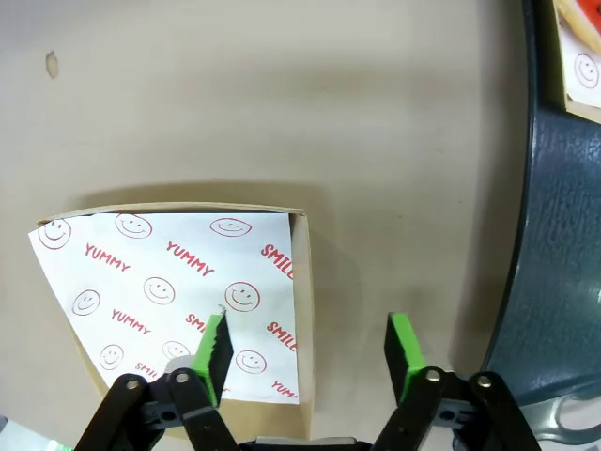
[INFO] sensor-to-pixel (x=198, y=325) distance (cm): 17.8
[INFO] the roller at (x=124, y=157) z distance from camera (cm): Can't see any roller
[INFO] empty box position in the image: (x=298, y=283)
